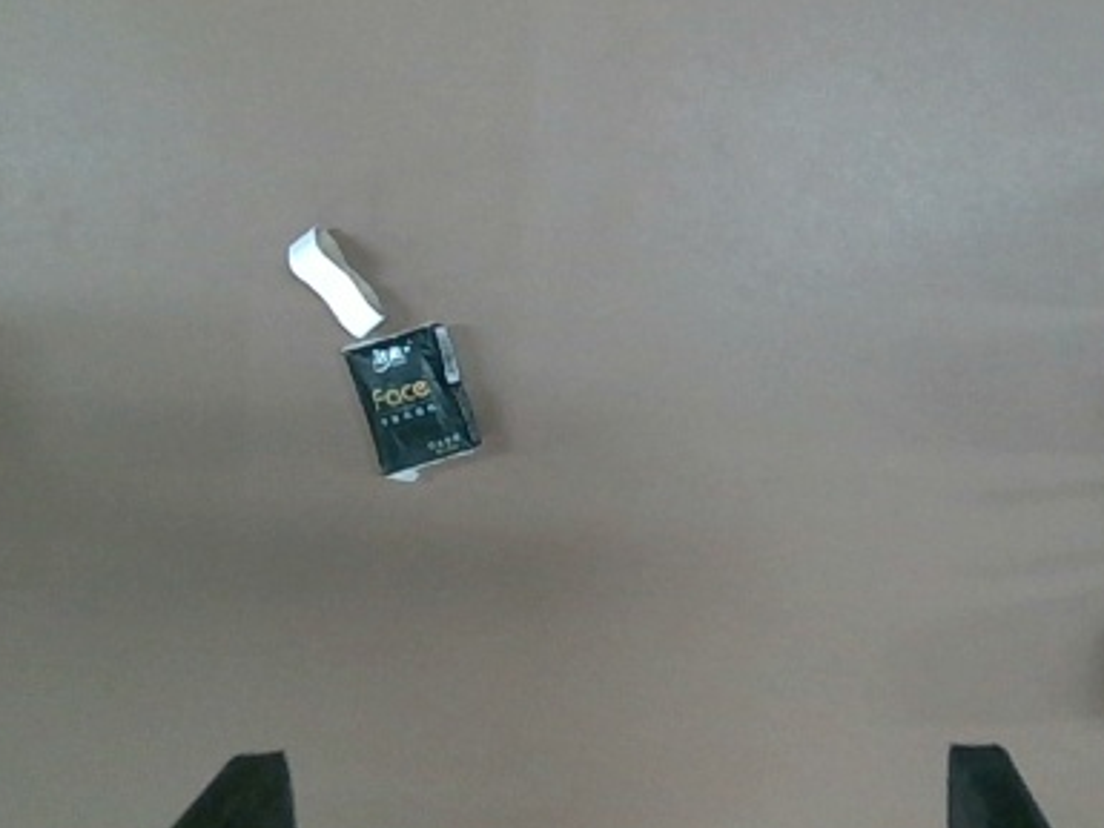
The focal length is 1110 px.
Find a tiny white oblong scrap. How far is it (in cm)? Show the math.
Location: (316, 259)
Opposite edges: (301, 239), (369, 331)
Size in pixels = sqrt((369 - 301)^2 + (331 - 239)^2) = 114 px
Actual size: about 6.1 cm
Distance = focal length * actual size / size in pixels = 1110 * 6.1 / 114 = 59.4 cm
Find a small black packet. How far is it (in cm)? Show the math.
Location: (405, 373)
Opposite edges: (394, 337), (435, 462)
Size in pixels = sqrt((435 - 394)^2 + (462 - 337)^2) = 132 px
Actual size: about 7.2 cm
Distance = focal length * actual size / size in pixels = 1110 * 7.2 / 132 = 60.5 cm
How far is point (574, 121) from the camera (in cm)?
61.4
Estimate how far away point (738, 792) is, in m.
0.647
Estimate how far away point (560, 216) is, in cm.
61.9
